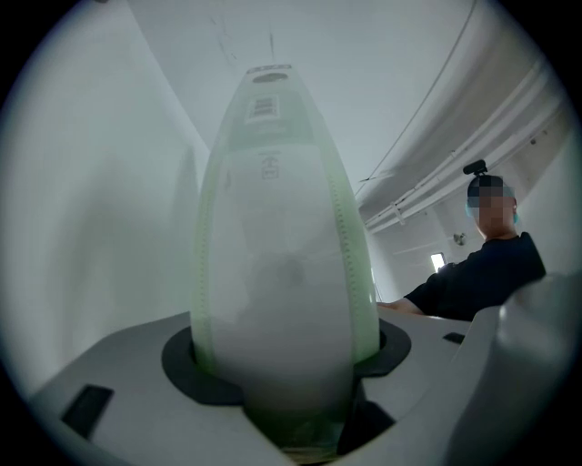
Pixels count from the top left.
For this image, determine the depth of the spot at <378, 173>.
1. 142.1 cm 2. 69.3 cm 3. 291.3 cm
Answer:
1. 142.1 cm
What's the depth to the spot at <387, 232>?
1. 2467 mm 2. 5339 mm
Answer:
1. 2467 mm
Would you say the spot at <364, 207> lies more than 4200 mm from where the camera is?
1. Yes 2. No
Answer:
2. No
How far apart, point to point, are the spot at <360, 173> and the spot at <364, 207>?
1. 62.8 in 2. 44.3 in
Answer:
1. 62.8 in
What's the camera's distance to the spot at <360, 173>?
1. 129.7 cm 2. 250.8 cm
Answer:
1. 129.7 cm
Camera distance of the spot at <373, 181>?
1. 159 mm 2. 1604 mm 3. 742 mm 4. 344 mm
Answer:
2. 1604 mm
